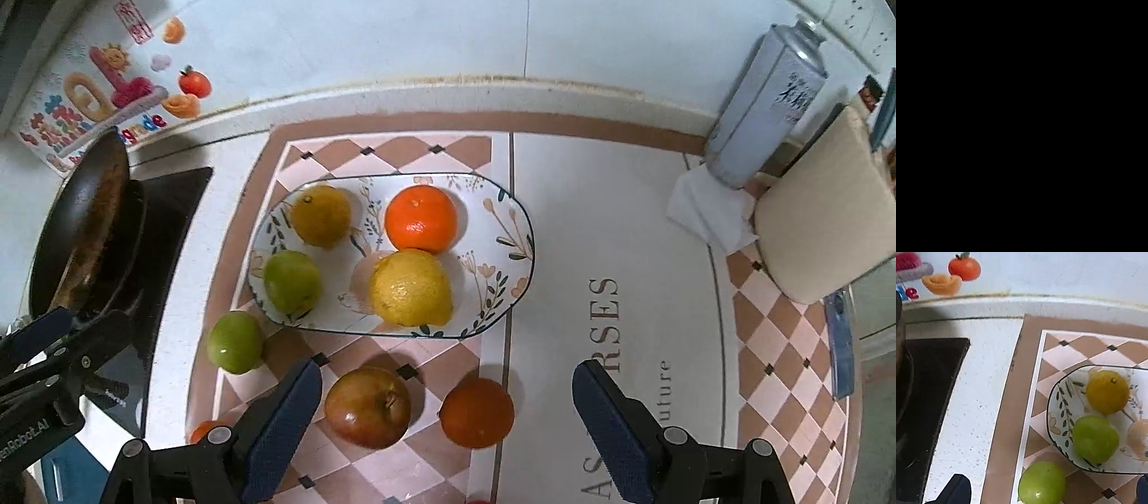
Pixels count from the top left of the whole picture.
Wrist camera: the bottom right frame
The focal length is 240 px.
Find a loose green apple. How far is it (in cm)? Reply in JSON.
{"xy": [1042, 486], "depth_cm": 25.8}
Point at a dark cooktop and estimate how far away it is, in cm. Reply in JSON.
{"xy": [934, 387], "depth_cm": 37.2}
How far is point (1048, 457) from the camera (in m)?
0.32
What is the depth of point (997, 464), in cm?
31.8
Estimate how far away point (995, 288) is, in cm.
39.4
